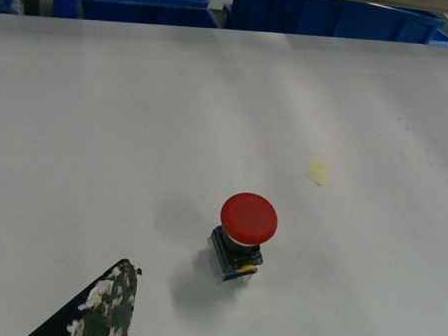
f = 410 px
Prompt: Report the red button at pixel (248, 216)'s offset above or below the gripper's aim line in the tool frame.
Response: Go 3.3 in down.

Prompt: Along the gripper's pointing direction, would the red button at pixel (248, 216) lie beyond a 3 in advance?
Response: Yes.

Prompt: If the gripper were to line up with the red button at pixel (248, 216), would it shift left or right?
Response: Left, that's it.

